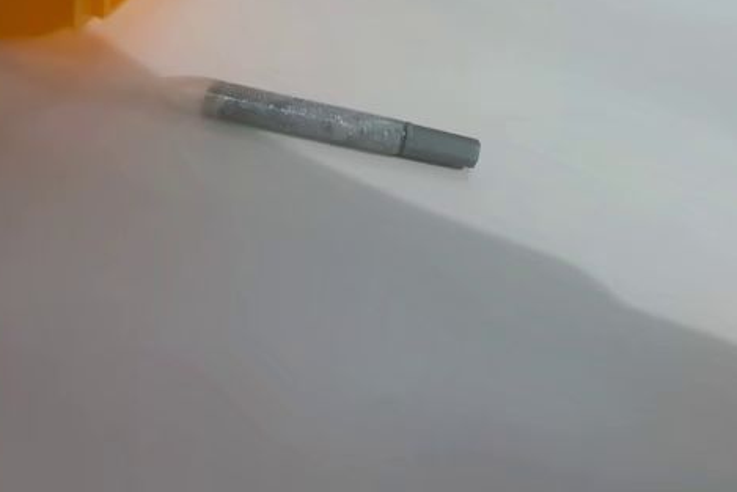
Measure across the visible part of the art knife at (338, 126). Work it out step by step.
True span: about 11.2 cm
Endpoints: (203, 97), (478, 157)
Span in pixels = sqrt((478 - 203)^2 + (157 - 97)^2) = 281 px
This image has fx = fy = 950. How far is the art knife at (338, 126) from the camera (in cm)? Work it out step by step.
Depth = focal length * true span / span in pixels = 950 * 11.2 / 281 = 37.9 cm
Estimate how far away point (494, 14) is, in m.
0.50
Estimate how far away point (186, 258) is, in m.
0.32
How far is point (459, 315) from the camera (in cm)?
33.1
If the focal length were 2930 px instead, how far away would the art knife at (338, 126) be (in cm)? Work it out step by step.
Depth = focal length * true span / span in pixels = 2930 * 11.2 / 281 = 116.8 cm
